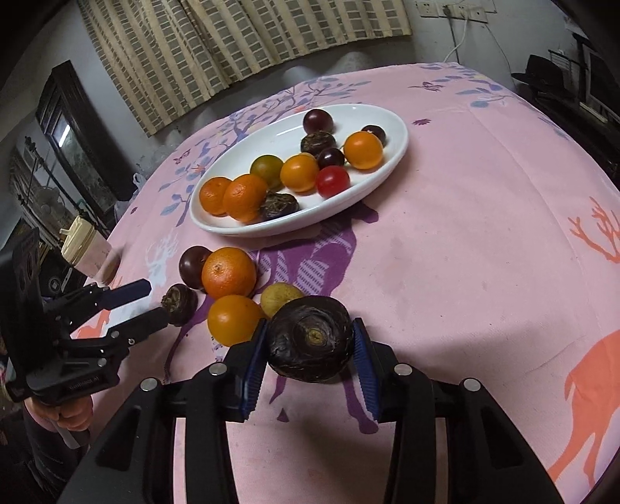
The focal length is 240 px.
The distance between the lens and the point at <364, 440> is 9.6 cm.
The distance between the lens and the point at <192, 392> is 6.2 cm.
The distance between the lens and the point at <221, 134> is 48.6 cm.
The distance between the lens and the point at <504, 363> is 8.8 cm.
